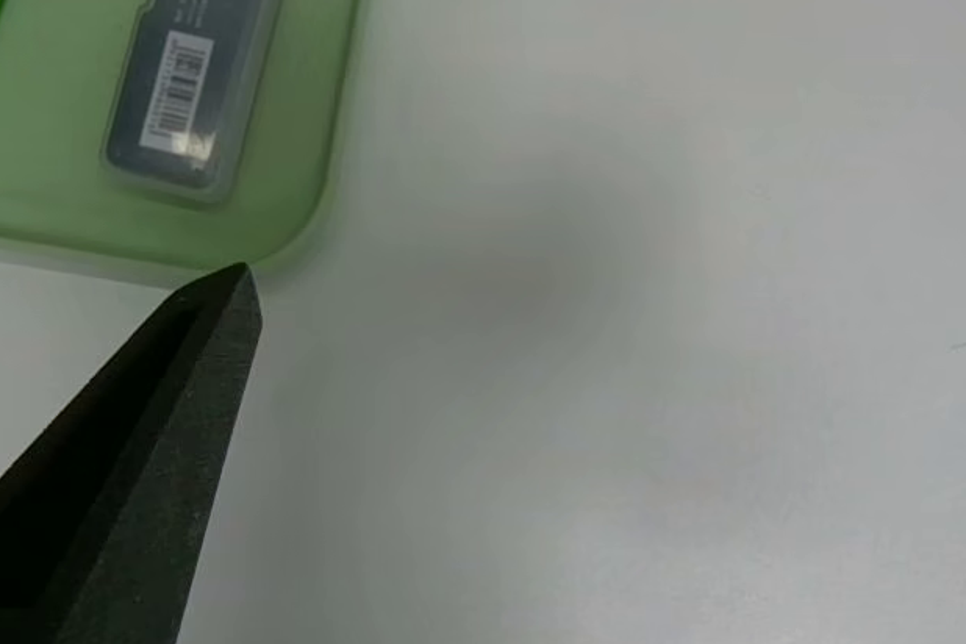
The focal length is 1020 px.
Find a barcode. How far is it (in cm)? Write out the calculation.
Position in the image: (188, 49)
Endpoints: (173, 152), (194, 36)
Size in pixels = √((194 - 173)² + (152 - 36)²) = 118 px
Physical size ≈ 3.3 cm
Distance = focal length · physical size / size in pixels = 1020 · 3.3 / 118 = 28.5 cm
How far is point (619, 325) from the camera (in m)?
0.301
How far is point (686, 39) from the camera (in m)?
0.308
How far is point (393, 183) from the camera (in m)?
0.302
